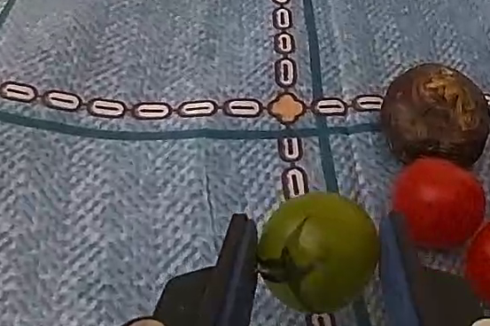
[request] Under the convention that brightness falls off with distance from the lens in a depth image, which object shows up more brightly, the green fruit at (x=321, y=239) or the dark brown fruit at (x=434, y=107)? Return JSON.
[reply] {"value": "the green fruit"}
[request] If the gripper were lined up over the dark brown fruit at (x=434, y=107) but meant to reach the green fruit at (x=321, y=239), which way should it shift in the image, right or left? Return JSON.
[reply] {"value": "left"}
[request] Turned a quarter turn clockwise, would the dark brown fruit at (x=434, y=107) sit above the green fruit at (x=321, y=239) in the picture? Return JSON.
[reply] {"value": "no"}
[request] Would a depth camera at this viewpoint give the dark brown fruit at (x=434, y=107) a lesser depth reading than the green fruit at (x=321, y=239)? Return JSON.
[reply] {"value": "no"}
